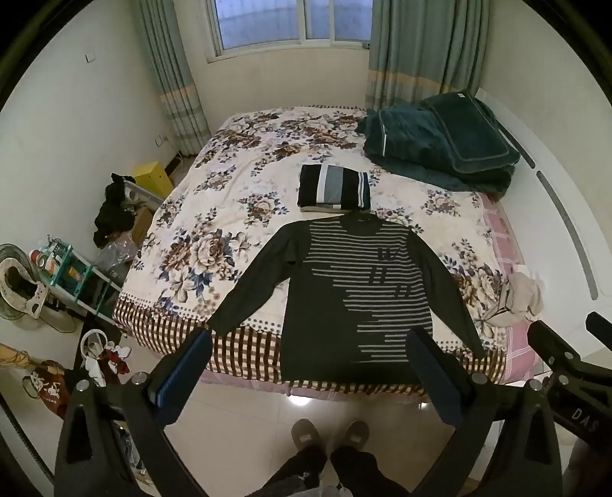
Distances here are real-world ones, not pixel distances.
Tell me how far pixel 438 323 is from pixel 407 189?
0.631 meters

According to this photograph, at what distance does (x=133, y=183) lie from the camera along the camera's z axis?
124.7 cm

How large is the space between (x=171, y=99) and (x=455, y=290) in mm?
2420

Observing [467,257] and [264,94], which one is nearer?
[467,257]

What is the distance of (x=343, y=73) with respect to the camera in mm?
1361

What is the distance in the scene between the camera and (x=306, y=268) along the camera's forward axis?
0.804 m

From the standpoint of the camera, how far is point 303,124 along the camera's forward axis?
1.307 m

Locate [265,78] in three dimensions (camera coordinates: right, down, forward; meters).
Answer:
(-0.354, -1.449, 1.472)

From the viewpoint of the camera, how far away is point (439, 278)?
0.740 m

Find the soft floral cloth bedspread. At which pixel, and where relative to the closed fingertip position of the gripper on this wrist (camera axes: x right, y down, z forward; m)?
(237, 199), offset (-0.318, -0.298, 0.861)

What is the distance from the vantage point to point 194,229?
91.3 cm

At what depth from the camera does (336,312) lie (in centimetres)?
71.7

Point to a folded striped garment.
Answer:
(335, 187)

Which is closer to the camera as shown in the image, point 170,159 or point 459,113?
point 459,113

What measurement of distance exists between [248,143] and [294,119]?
1.192 ft

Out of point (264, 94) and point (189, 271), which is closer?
point (189, 271)

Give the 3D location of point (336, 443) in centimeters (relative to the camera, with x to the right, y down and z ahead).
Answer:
(12.3, 83.6, 82.1)

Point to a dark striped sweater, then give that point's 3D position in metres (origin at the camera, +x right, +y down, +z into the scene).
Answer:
(344, 291), at (0.114, 0.105, 0.755)

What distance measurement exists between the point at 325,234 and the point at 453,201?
0.667m

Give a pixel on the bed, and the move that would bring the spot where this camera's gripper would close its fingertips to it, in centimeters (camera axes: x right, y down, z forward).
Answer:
(268, 161), offset (-21.0, -53.3, 99.2)

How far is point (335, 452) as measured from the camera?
74.2 cm
